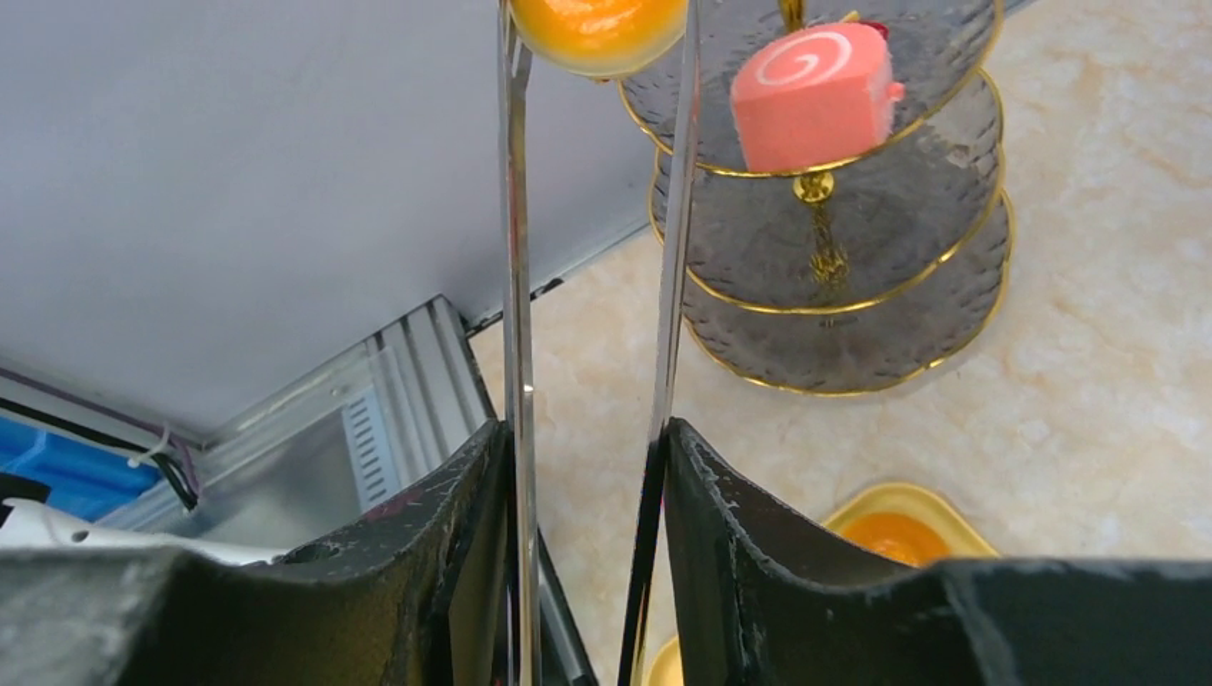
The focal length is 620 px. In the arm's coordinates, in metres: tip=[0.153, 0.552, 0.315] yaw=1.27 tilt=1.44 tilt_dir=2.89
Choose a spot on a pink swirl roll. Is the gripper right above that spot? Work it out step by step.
Pink swirl roll: at (815, 89)
Going straight down, the gripper lands at: (740, 617)
Offset right in the picture ≈ 0.076 m
Offset up in the picture ≈ 0.138 m
Picture right, in the arm's axes = (cos(yaw), sin(yaw)) = (cos(1.27), sin(1.27)) = (0.296, 0.955)
Picture up, in the arm's axes = (-sin(yaw), cos(yaw)) = (-0.955, 0.296)
Move = offset right × picture right + offset up × picture up = 0.076 × (0.296, 0.955) + 0.138 × (-0.955, 0.296) = (-0.109, 0.113) m
Target = tip + move = (0.153, 0.552) + (-0.109, 0.113) = (0.044, 0.665) m
Distance to move = √((-0.109)² + 0.113²) = 0.157 m
Lined up (within 0.02 m)? 0.157 ≥ 0.02, so no
